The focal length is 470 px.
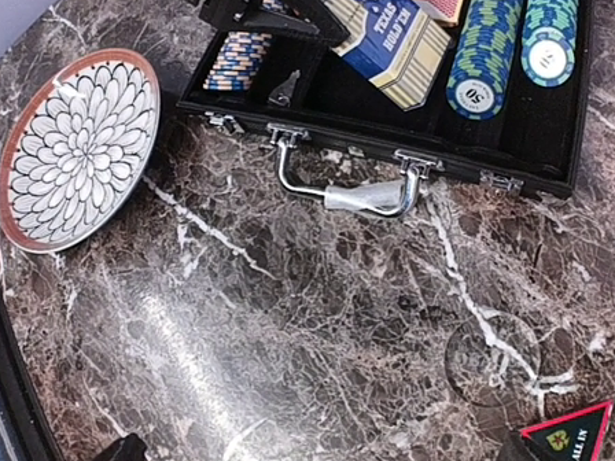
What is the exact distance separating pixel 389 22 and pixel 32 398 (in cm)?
42.0

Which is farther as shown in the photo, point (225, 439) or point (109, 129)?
point (109, 129)

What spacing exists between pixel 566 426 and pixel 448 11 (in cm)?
30.0

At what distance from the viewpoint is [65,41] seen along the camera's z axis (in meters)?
0.502

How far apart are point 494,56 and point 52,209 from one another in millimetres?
394

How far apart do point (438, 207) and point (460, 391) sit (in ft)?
0.397

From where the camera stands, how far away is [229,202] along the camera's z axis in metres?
0.354

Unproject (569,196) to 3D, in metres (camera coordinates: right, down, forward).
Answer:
(0.160, -0.021, 0.258)

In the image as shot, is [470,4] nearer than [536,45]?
No

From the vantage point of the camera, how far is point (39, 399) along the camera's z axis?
355 millimetres

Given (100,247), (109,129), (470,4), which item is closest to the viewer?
(470,4)

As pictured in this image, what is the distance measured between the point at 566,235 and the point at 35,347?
1.445 feet

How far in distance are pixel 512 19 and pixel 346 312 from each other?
0.775 ft

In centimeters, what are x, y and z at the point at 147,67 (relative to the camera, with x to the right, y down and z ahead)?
(-14.0, -14.1, 37.8)

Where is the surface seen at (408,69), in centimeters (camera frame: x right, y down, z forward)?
(6.4, -10.3, 28.4)

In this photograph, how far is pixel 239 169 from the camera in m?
0.361

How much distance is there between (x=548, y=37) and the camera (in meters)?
0.283

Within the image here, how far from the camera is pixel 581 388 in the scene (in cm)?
24.4

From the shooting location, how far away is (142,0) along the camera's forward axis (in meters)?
0.477

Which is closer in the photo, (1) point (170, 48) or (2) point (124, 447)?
(2) point (124, 447)

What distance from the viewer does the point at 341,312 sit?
0.304 m

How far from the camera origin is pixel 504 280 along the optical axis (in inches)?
11.00

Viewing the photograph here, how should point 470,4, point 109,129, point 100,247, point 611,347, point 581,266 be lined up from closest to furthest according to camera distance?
1. point 611,347
2. point 581,266
3. point 470,4
4. point 100,247
5. point 109,129
